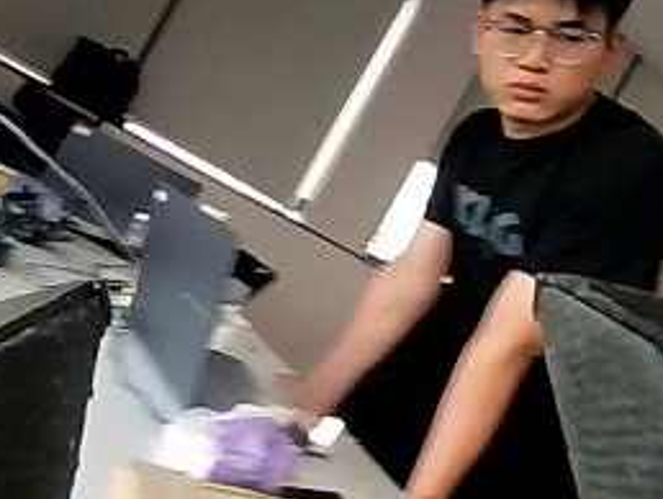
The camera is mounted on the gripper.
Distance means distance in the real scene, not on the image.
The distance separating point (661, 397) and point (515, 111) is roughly 105.2 cm.
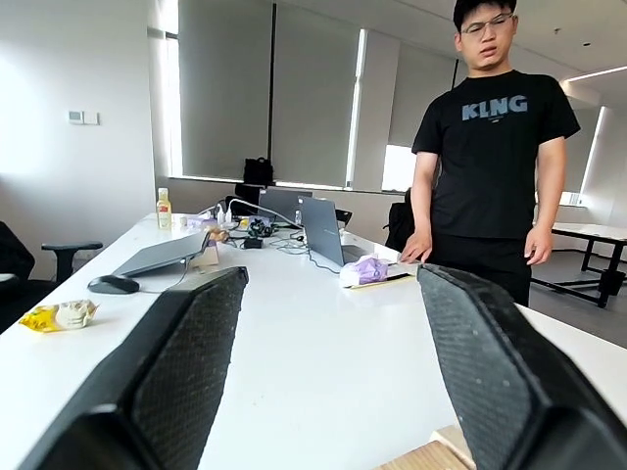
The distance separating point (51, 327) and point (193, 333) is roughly 62.1 cm.
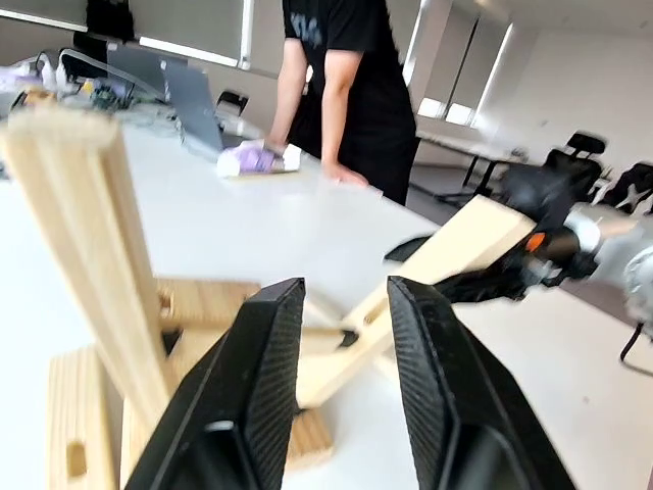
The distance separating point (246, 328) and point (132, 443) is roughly 20.6 cm.
